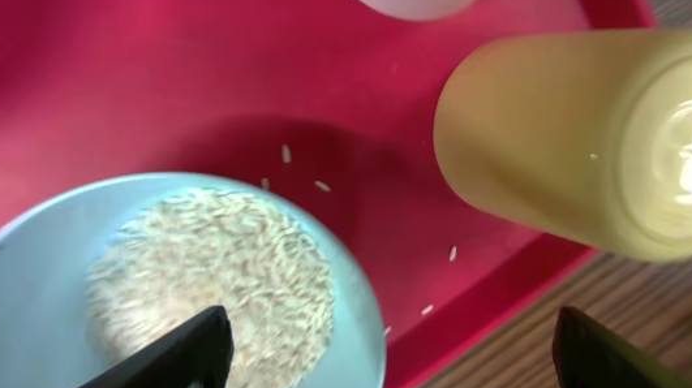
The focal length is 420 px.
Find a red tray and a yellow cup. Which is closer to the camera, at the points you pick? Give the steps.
Red tray: at (180, 55), depth ≈ 14.4 cm
Yellow cup: at (609, 139), depth ≈ 9.0 cm
Comparison: 9.0 < 14.4
Closer: yellow cup
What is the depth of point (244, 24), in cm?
14.7
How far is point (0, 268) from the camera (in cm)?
11.3
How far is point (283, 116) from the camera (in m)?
0.155
